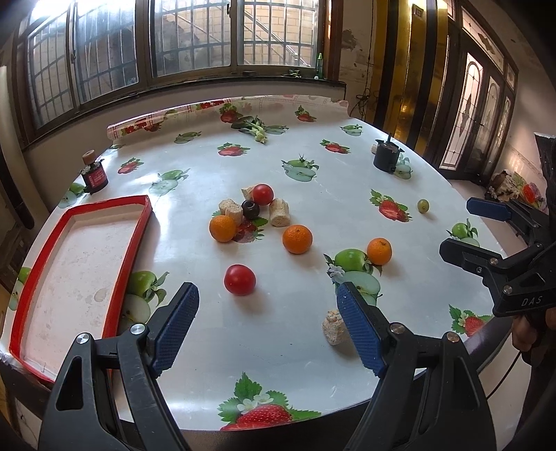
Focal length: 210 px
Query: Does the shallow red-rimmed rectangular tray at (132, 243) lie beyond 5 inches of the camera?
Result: Yep
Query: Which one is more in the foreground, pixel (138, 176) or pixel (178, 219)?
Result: Pixel (178, 219)
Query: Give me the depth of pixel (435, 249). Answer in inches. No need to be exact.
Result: 10 inches
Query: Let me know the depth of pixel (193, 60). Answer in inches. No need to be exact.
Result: 44 inches
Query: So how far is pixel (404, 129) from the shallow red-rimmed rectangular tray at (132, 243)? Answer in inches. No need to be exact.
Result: 65 inches
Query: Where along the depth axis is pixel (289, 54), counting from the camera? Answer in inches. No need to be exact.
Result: 48 inches
